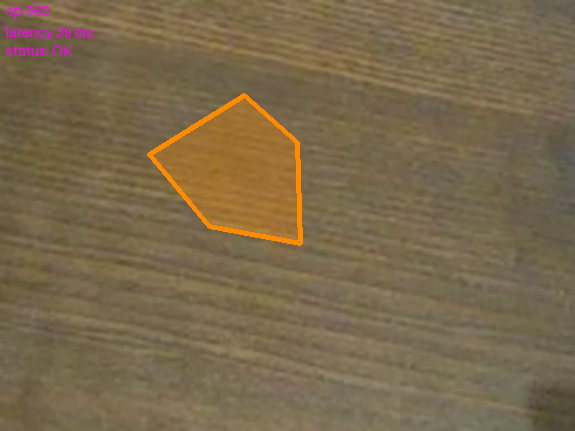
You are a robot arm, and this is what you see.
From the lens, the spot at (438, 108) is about 32.5 cm away.
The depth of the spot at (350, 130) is 32.3 cm.
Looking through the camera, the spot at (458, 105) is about 32.5 cm away.
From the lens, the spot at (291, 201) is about 32.1 cm away.
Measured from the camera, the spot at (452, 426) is 32.1 cm away.
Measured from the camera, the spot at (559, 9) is 32.8 cm away.
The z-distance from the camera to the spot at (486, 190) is 32.5 cm.
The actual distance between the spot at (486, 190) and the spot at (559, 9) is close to 7.0 cm.
